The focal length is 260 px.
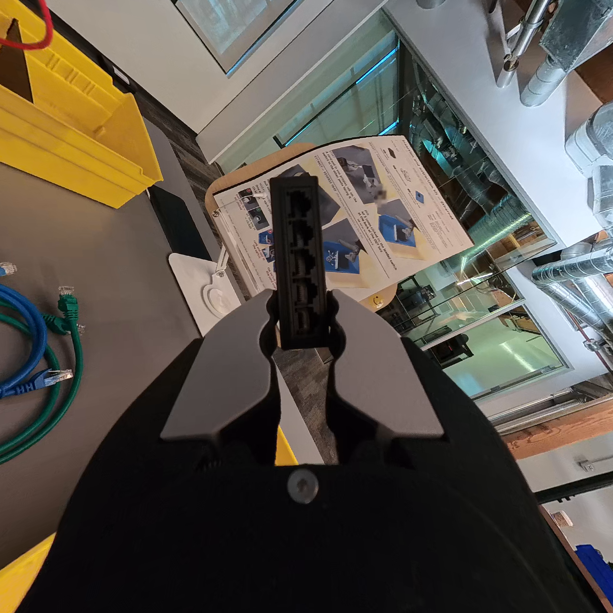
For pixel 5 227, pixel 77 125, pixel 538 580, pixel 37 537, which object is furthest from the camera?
pixel 77 125

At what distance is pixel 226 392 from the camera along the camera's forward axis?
74 mm

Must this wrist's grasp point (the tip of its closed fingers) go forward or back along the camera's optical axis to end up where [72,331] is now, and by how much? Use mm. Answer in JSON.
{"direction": "forward", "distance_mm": 131}

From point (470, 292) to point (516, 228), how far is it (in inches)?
65.84

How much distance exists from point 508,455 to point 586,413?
3.17 meters

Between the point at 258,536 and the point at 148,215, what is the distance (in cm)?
59.3

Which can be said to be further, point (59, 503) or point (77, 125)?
point (77, 125)

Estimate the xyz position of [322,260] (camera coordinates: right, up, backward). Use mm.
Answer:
(8, 22, -123)

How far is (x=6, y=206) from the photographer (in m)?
0.30

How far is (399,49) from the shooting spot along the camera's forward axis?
11.562 feet

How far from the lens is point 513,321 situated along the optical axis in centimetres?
430.9

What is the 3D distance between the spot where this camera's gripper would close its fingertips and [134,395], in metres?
0.29

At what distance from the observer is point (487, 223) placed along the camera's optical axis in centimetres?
395.9

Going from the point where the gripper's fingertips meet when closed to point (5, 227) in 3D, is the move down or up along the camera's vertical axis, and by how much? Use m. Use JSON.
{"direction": "up", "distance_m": 0.082}

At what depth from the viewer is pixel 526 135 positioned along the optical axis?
2.21 metres

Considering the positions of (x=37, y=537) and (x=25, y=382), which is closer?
(x=37, y=537)

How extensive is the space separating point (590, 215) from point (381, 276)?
2811 millimetres

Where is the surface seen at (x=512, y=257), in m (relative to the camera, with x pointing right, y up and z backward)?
(2.441, 0.580, -3.041)

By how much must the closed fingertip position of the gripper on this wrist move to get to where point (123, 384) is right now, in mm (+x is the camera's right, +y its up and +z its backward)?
(-220, -101, -165)

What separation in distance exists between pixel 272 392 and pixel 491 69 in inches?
136.96

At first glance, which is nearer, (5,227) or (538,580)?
(538,580)

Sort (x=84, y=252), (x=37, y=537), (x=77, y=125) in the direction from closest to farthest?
(x=37, y=537), (x=84, y=252), (x=77, y=125)

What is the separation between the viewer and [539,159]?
2182mm

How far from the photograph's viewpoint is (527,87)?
209.8cm

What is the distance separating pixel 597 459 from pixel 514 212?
141.25 inches

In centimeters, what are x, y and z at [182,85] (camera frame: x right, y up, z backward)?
(-127.0, 226.6, -264.0)

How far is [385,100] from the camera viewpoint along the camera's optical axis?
14.188 feet
